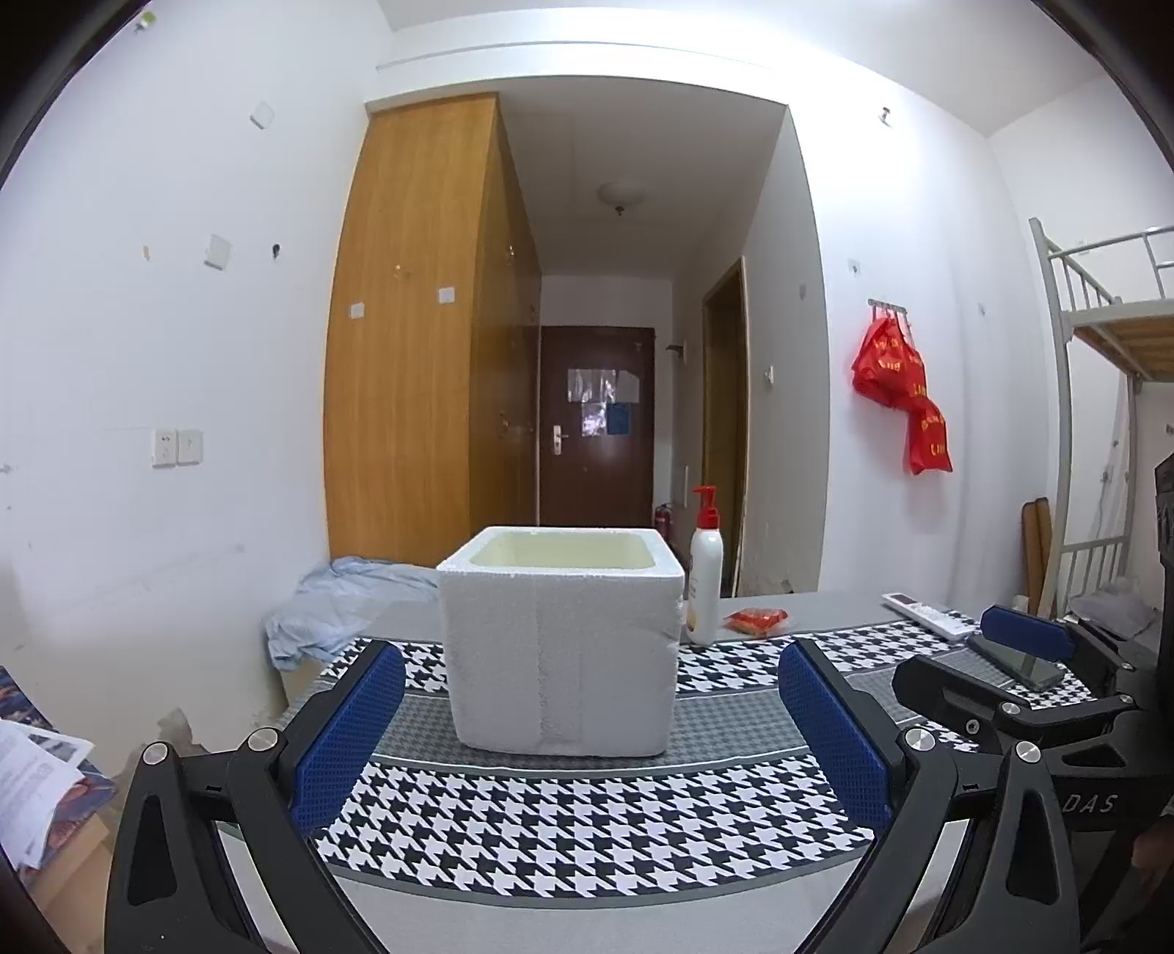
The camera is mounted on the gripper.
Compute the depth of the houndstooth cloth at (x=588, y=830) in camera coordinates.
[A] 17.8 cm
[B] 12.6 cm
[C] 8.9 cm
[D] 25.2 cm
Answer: D
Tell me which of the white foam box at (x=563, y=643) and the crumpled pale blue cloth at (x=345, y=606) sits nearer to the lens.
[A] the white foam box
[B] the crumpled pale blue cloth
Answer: A
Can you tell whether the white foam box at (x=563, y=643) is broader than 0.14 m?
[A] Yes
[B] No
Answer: A
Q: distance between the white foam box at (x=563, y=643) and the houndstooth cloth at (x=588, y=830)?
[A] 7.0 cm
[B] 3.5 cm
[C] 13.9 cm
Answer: C
